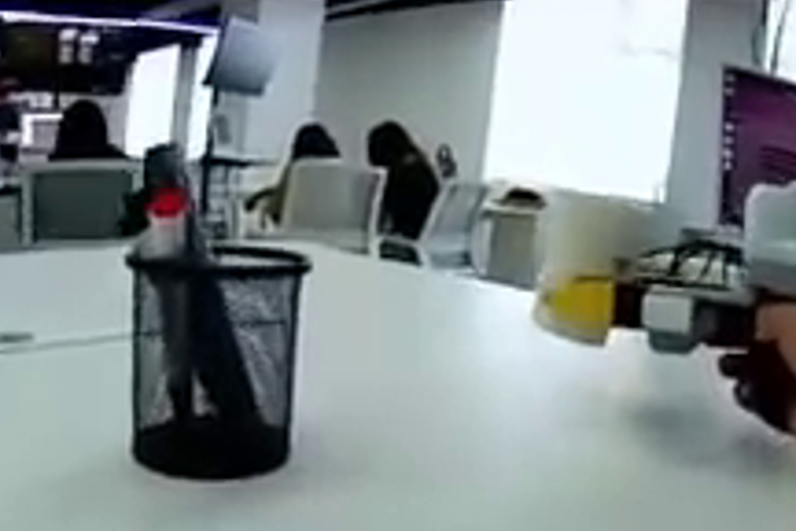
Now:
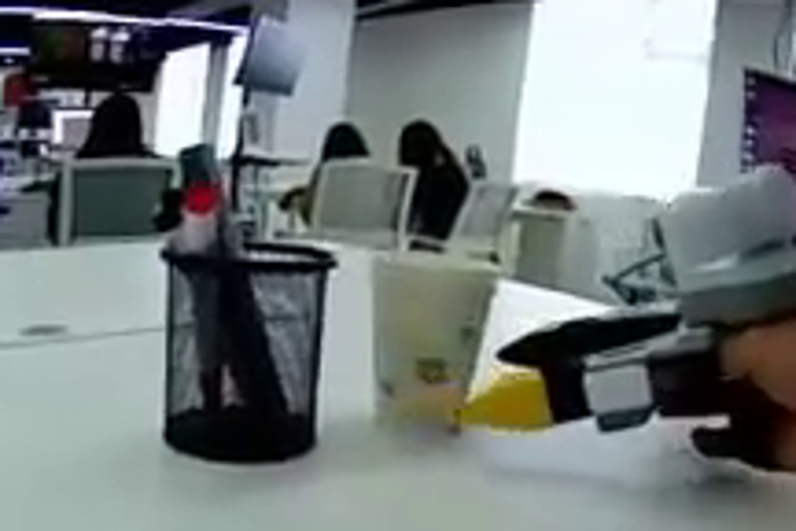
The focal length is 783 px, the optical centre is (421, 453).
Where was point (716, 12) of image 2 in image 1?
[688, 9]
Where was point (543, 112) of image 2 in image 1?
[514, 110]
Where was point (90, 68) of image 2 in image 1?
[59, 70]
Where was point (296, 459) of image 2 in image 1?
[267, 472]
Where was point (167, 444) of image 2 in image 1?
[134, 458]
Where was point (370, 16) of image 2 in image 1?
[340, 16]
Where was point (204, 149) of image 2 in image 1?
[170, 150]
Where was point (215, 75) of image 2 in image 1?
[184, 77]
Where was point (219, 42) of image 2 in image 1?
[188, 43]
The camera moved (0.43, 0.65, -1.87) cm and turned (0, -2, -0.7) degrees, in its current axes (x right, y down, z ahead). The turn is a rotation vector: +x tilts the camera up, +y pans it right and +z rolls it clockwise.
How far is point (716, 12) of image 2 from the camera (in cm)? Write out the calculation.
Same point in image 1: (688, 9)
Lens distortion: too large to triangulate
Depth ~ 438.2 cm
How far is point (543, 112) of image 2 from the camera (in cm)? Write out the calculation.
Same point in image 1: (514, 110)
Lens distortion: too large to triangulate
Depth ~ 543.6 cm
